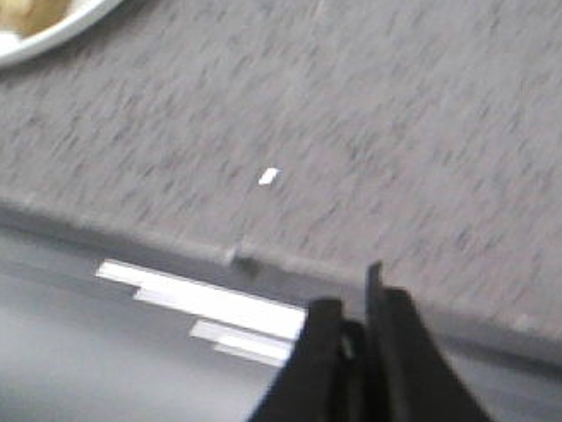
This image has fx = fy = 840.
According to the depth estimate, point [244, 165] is 29.2 centimeters from the camera.
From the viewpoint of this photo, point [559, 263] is 26.6 centimeters away.
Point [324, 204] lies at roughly 28.4 centimeters from the camera.
